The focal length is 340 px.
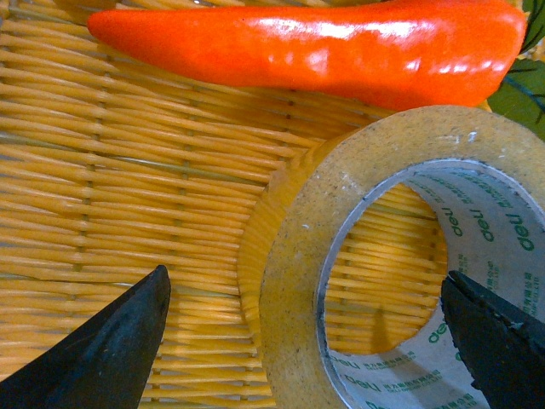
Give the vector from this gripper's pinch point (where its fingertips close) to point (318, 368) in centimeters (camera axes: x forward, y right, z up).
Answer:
(-1.8, 0.3, -1.8)

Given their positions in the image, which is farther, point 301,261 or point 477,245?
point 477,245

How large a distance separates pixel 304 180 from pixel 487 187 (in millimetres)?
60

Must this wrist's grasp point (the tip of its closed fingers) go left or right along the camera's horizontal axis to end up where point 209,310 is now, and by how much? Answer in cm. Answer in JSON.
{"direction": "left", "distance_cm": 3.3}

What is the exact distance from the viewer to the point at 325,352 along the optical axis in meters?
0.084

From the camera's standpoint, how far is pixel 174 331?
3.54 inches

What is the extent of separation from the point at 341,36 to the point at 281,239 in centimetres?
6.8

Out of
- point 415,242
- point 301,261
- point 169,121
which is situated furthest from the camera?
point 415,242

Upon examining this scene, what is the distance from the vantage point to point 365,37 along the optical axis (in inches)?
4.11

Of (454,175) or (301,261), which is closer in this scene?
(301,261)

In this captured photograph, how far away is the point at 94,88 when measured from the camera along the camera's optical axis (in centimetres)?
11.8

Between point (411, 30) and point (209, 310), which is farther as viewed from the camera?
point (209, 310)

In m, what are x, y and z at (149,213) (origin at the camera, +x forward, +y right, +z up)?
(0.123, -0.044, -0.002)

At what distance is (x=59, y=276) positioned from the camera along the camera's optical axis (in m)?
0.117

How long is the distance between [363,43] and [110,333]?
10.5 cm

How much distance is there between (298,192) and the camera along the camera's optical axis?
83 mm

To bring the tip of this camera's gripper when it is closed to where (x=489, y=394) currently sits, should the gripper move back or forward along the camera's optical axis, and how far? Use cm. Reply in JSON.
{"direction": "back", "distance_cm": 2.4}

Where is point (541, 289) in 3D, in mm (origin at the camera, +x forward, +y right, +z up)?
(106, 85, -25)

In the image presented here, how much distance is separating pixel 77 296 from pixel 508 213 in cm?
14.7

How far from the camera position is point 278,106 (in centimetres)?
13.0

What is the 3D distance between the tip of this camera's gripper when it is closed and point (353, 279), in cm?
4.7

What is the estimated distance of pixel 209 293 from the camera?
5.09 inches

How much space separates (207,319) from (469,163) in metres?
0.103

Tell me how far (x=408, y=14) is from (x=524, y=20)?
36 mm

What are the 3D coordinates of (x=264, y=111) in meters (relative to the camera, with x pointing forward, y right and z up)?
(0.129, -0.003, 0.037)

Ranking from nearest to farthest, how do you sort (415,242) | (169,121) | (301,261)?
(301,261)
(169,121)
(415,242)

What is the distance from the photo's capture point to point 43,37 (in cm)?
11.3
